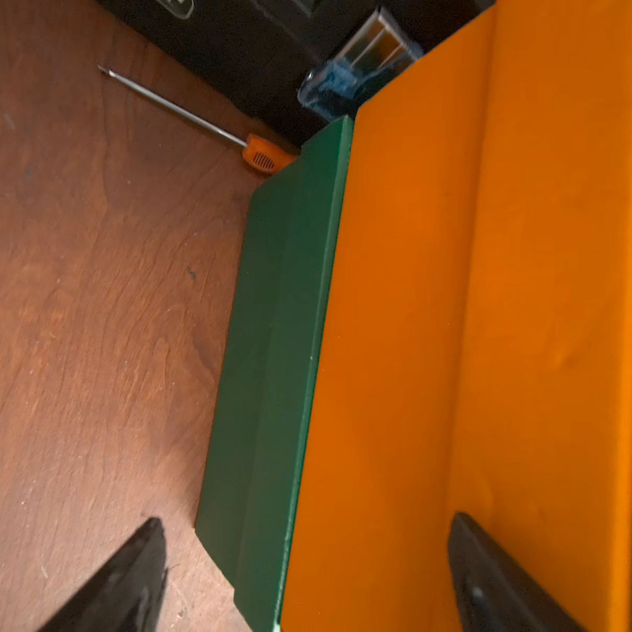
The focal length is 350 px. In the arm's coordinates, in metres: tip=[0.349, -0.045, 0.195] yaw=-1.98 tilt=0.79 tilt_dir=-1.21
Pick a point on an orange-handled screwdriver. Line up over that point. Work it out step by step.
Orange-handled screwdriver: pixel (260, 152)
Spot straight below the gripper: (157, 414)
Gap right in the picture: about 0.066 m
Gap up in the picture: about 0.181 m
Picture right, in the arm's axes = (cos(yaw), sin(yaw)) = (cos(-1.98), sin(-1.98)) = (-0.398, -0.917)
Picture up, in the arm's axes = (-sin(yaw), cos(yaw)) = (0.917, -0.398)
Move = gap right * picture right + gap up * picture up = 0.066 * (-0.398, -0.917) + 0.181 * (0.917, -0.398) = (0.140, -0.133) m
Goal = tip + move = (0.349, -0.045) + (0.140, -0.133) = (0.489, -0.178) m
Distance to move = sqrt(0.140^2 + (-0.133)^2) = 0.193 m
Lined up before moving (within 0.02 m)? 0.193 >= 0.02, so no
